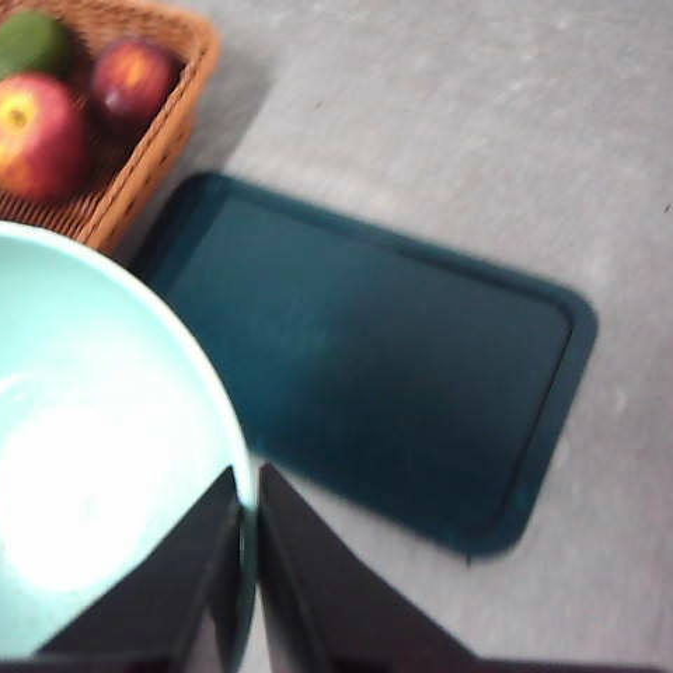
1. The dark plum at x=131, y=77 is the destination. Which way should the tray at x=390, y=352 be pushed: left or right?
Left.
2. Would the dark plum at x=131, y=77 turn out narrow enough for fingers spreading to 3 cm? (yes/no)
No.
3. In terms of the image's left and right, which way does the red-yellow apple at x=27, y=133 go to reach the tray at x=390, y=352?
Right.
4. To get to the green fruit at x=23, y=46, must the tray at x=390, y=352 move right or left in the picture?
Left.
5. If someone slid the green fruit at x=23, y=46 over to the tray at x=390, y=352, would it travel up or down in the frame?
Down.
